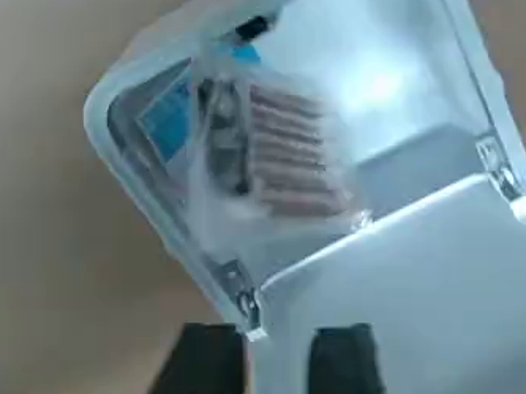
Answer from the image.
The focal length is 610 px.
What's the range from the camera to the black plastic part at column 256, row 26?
0.23 m
